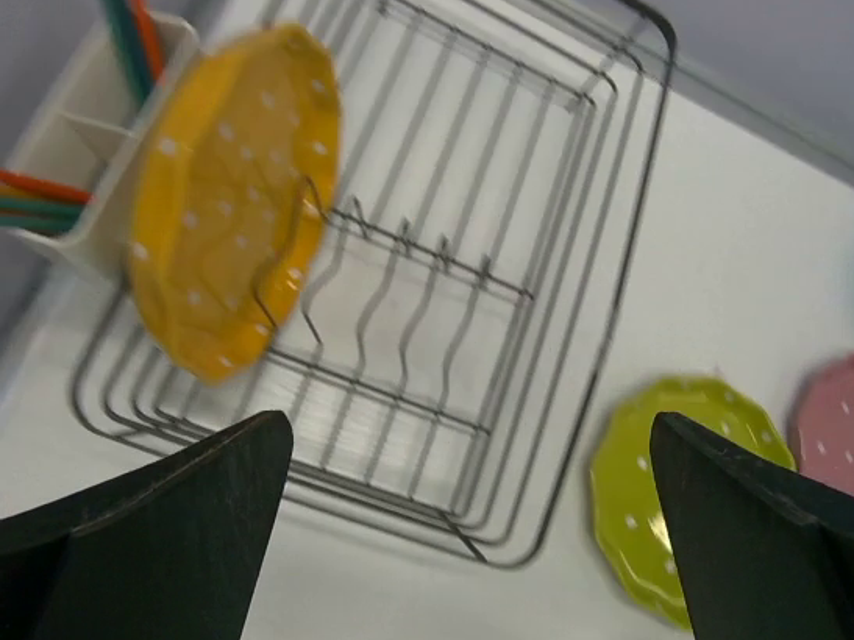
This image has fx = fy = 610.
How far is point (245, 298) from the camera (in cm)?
36.5
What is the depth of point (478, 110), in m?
0.505
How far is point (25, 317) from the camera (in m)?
0.379
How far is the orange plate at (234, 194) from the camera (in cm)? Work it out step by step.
Physical span ≈ 17.1 cm
Edge pixels: (181, 366), (285, 24)
Span in pixels = sqrt((285 - 181)^2 + (366 - 24)^2) = 357 px
Depth = focal length * physical span / span in pixels = 610 * 17.1 / 357 = 29.2 cm
